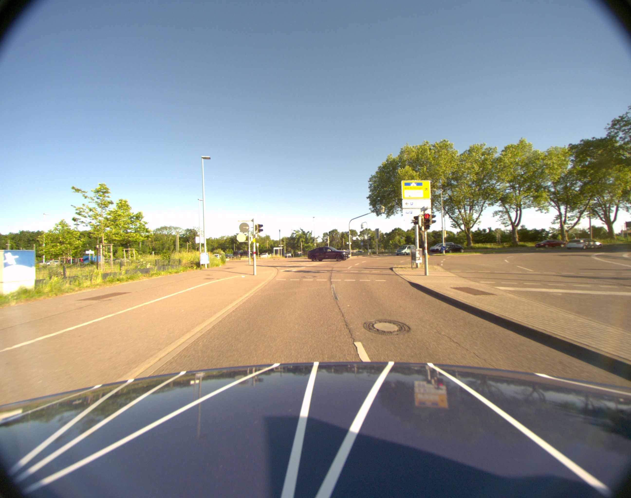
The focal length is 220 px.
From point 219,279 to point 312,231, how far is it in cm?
4217

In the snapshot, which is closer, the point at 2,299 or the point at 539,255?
the point at 2,299

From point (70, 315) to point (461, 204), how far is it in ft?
182

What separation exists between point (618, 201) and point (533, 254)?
4789cm

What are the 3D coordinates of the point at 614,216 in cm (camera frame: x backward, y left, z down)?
(-4833, -6487, -773)

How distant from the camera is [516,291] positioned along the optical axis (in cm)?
755

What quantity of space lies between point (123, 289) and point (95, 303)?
2406 mm

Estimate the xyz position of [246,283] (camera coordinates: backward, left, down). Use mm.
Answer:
(-10582, 3341, 1551)

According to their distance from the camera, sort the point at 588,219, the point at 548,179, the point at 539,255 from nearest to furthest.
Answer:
the point at 539,255 < the point at 588,219 < the point at 548,179

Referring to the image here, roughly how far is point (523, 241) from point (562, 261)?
165 ft

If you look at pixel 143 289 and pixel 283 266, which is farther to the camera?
pixel 283 266

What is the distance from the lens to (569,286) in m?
8.30

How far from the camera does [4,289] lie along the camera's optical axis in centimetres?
667

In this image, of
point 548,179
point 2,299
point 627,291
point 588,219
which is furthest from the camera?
point 548,179

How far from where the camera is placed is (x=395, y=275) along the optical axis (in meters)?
12.4

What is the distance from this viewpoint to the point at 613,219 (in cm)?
4830

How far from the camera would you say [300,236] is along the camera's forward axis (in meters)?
51.7

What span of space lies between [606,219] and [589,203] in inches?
306

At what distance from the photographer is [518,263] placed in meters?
16.5

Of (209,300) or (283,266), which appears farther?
(283,266)

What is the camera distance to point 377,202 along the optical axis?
1919 inches

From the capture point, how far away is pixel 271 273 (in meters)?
15.2

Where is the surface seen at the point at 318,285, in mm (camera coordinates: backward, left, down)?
(-9805, -65, 1520)
